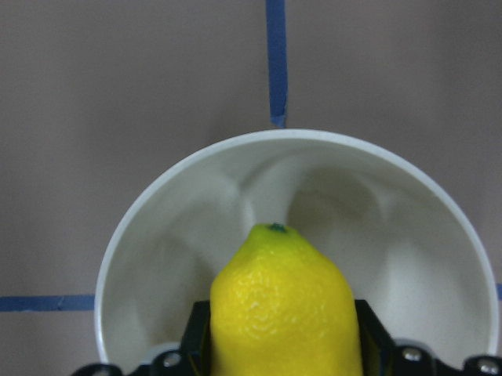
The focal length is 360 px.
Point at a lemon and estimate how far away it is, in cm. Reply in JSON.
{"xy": [285, 316], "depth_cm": 12.5}
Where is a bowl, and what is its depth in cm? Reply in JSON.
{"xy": [409, 252], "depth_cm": 18.2}
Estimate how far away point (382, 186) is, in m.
0.169
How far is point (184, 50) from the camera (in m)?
0.193
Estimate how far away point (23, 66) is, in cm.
20.2
